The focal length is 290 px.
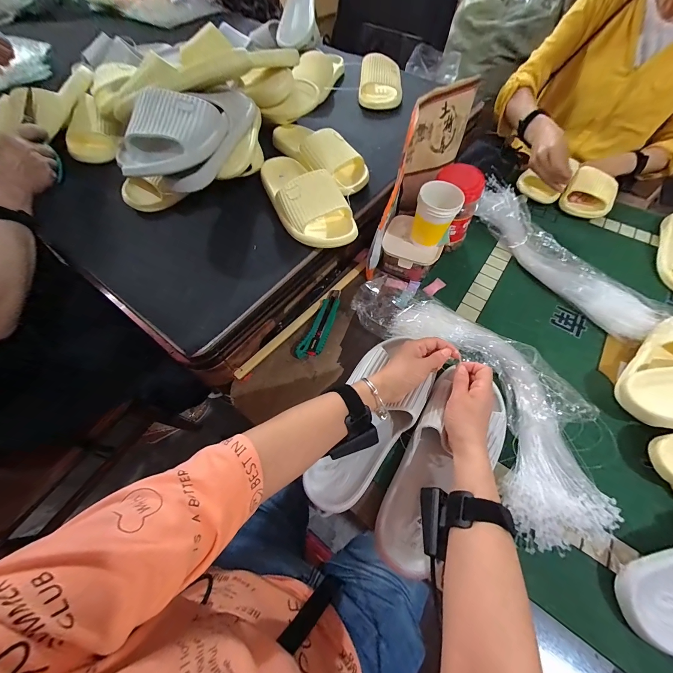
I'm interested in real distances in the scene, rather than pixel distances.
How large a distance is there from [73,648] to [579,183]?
3.352 feet

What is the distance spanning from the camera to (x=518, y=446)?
402mm

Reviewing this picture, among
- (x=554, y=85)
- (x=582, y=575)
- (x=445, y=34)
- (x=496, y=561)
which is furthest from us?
(x=445, y=34)

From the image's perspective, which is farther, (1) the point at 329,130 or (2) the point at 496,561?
(1) the point at 329,130

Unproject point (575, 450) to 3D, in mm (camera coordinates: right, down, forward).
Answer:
(329, 156, 397)

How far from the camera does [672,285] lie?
55.9cm

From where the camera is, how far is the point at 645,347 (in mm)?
480

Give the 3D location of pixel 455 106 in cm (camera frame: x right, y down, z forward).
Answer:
(20.8, -40.3, 50.5)

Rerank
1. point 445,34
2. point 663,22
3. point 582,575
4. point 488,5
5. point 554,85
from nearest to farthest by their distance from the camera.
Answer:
point 582,575 < point 663,22 < point 554,85 < point 445,34 < point 488,5

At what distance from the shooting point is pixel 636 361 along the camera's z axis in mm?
468

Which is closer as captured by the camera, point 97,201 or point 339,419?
point 339,419

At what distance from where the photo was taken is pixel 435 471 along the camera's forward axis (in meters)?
0.390

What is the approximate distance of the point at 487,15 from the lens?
144.5cm

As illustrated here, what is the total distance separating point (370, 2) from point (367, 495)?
167.4 centimetres

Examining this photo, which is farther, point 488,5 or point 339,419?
point 488,5

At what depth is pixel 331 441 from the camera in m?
0.332

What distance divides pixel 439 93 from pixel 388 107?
0.288 m

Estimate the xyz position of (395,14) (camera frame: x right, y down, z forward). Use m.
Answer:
(0.227, -1.239, 1.110)

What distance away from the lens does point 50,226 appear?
475 millimetres

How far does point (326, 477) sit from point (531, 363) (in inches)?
13.78

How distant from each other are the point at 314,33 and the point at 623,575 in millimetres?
1244

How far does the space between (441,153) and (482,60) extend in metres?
1.551

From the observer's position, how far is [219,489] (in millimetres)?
231
